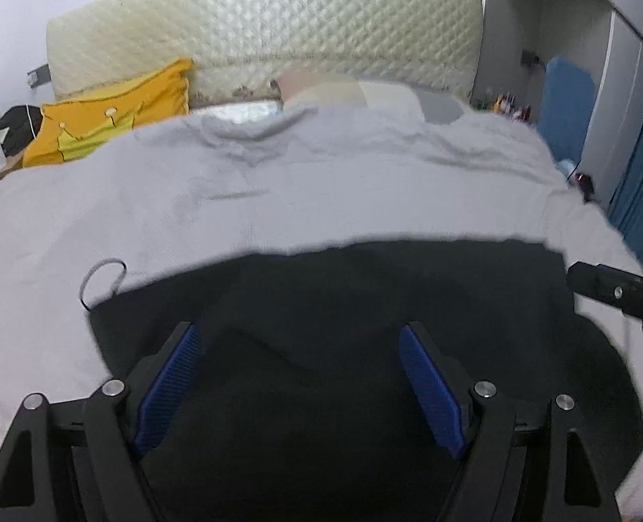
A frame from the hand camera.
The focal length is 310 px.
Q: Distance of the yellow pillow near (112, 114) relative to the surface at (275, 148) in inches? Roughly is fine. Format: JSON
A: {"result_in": 22}
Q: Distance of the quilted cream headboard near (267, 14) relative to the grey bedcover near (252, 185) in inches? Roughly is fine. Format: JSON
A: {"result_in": 28}
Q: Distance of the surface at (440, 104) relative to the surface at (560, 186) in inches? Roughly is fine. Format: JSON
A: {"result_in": 17}
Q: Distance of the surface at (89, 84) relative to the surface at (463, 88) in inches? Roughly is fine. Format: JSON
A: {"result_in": 58}
